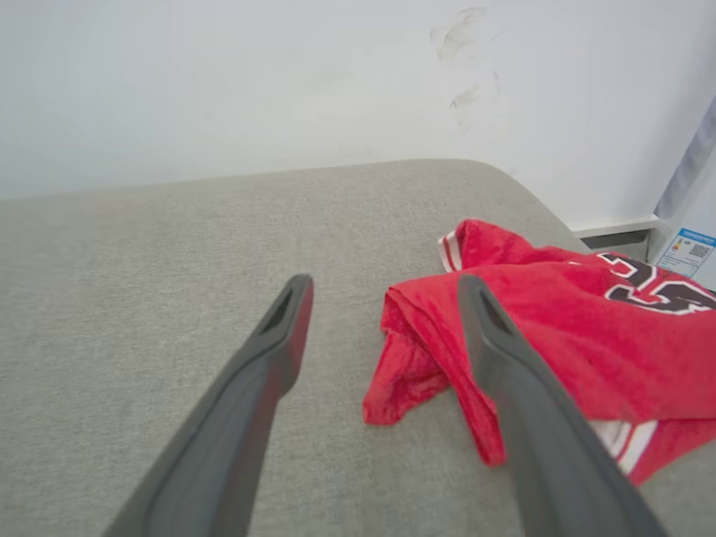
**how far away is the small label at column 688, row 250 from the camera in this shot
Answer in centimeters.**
73.3 centimeters

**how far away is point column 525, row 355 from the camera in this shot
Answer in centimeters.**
7.4 centimeters

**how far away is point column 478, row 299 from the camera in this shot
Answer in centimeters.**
9.2 centimeters

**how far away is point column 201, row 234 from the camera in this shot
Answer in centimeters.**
32.2 centimeters

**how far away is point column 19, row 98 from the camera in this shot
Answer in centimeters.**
48.8 centimeters

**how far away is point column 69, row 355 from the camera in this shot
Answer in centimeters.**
22.8 centimeters

